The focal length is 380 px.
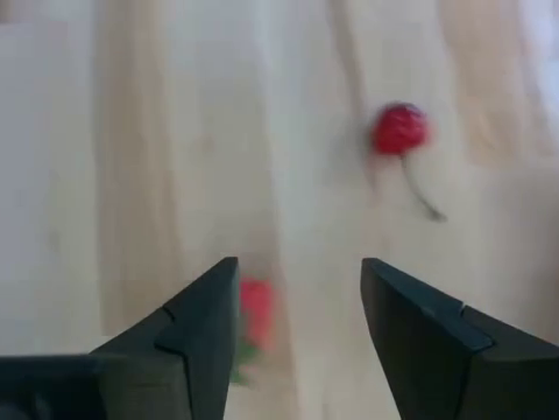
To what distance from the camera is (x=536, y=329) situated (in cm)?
15.9

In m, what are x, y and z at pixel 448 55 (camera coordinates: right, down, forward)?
(0.080, -0.073, 0.179)

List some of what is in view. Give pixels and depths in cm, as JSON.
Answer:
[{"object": "strawberry", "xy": [253, 314], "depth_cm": 15.5}, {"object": "stemmed cherry", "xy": [402, 132], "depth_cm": 15.3}]

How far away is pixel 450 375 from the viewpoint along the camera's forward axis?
0.066 meters

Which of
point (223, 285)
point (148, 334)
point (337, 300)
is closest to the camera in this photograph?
point (148, 334)

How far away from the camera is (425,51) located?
17.9cm

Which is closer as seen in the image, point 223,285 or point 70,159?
point 223,285

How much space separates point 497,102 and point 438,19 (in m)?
0.049

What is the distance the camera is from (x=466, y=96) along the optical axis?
17.6 cm

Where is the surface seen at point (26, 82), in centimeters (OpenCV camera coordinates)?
(-11.4, -5.7, 16.8)

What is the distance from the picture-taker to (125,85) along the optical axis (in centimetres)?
17.0

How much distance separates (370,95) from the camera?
17.4 cm

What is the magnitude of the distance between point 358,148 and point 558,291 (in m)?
0.105

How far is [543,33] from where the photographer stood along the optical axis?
183mm

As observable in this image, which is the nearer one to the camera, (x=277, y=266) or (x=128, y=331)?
(x=128, y=331)

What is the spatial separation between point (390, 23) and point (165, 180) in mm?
128

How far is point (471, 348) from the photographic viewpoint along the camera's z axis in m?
0.061

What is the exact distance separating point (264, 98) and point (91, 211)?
9.0 cm
